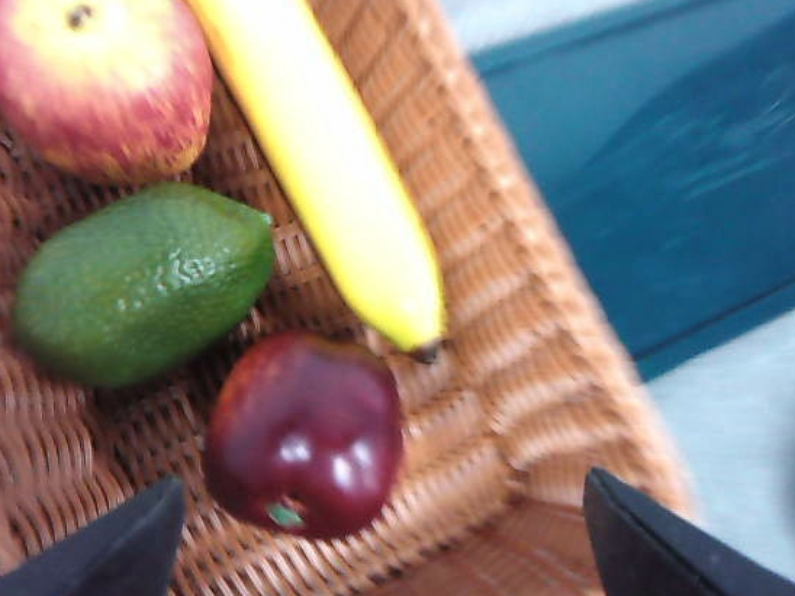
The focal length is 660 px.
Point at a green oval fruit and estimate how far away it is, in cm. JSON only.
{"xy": [145, 282], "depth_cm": 19.7}
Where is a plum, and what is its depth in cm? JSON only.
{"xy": [305, 435], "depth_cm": 19.0}
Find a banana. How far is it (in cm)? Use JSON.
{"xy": [325, 158], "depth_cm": 22.8}
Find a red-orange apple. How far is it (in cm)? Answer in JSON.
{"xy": [93, 71], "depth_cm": 19.6}
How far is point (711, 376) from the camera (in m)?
0.287
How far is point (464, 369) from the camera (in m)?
0.259
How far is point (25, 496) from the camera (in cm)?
18.8
